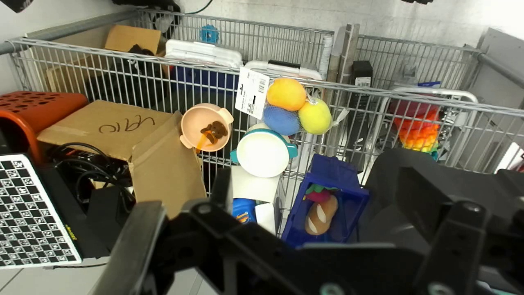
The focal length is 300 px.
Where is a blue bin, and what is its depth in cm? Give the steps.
Location: (333, 173)
Endpoints: (297, 194), (357, 221)
Apparent span = sqrt((357 - 297)**2 + (221 - 194)**2) = 66 px
Actual span ~ 13.4 cm
Distance from the camera = focal length * actual span / apparent span = 300 * 13.4 / 66 = 60.9 cm
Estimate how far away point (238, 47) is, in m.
1.324
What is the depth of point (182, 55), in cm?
113.2
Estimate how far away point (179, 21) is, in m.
1.338
